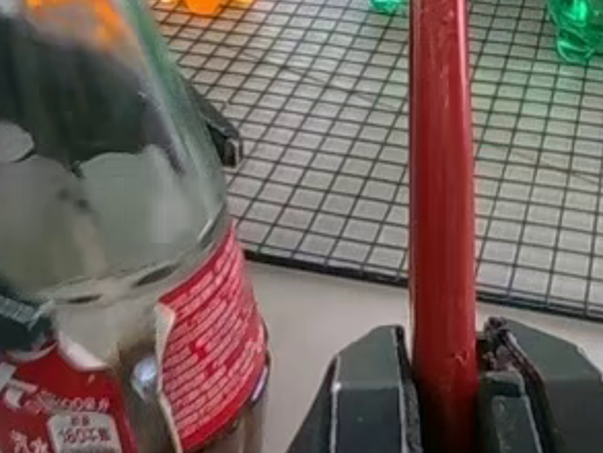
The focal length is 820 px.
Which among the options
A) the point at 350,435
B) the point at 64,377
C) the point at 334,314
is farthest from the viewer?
the point at 334,314

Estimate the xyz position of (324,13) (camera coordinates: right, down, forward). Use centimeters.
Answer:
(1.3, -10.7, 41.7)

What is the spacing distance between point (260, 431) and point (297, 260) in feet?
0.333

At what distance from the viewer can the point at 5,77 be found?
12.0cm

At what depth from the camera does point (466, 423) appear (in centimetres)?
7.3

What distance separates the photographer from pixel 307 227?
28.8cm

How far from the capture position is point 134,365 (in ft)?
0.447

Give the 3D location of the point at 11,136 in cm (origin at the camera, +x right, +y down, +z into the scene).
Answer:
(-4.2, -1.3, 12.1)

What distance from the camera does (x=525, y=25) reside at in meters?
0.401

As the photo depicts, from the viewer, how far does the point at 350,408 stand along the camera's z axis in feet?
0.235

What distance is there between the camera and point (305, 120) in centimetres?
34.3

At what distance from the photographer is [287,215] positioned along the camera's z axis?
0.294 m

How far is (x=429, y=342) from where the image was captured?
0.077 metres

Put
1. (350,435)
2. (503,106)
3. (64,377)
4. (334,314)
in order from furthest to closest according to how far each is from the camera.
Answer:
(503,106) → (334,314) → (64,377) → (350,435)

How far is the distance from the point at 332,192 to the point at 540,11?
0.596ft

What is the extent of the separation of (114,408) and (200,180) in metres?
0.041

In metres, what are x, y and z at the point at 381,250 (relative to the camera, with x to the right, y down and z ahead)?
(0.028, 0.008, 0.278)

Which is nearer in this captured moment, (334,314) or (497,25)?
(334,314)

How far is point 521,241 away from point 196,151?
6.73 inches

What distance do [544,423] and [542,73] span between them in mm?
327

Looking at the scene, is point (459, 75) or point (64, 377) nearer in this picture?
point (459, 75)

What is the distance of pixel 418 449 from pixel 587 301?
0.207 metres

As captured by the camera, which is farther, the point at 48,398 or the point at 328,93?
the point at 328,93
